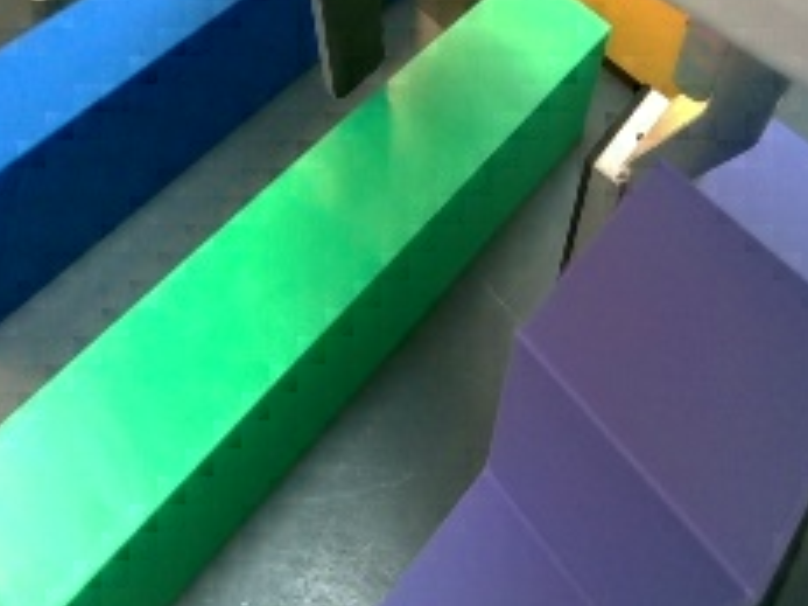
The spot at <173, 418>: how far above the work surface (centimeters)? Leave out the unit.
4

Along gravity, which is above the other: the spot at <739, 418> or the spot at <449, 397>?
spot at <739, 418>

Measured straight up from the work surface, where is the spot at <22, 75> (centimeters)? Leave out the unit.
4

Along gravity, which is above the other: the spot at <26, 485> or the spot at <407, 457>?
spot at <26, 485>

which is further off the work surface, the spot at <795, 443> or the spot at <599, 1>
spot at <795, 443>

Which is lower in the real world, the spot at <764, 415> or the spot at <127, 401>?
spot at <127, 401>

